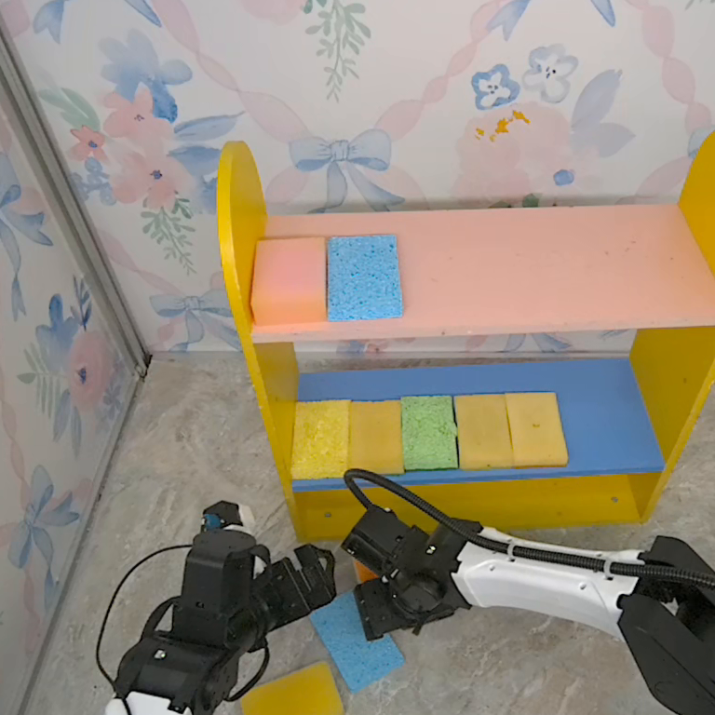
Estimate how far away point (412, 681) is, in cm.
87.5
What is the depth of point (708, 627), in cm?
56.2
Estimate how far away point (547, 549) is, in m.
0.61
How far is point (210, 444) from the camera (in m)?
1.11
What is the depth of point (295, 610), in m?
0.73
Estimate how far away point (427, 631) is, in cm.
91.8
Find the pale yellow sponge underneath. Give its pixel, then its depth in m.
(485, 437), 0.919 m
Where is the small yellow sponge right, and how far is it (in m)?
(536, 432), 0.923 m
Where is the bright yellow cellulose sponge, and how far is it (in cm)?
(320, 427), 93.1 cm
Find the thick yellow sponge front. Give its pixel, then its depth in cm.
(276, 711), 83.1 cm
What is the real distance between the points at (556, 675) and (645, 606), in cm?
39.9
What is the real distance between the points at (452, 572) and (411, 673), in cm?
29.0
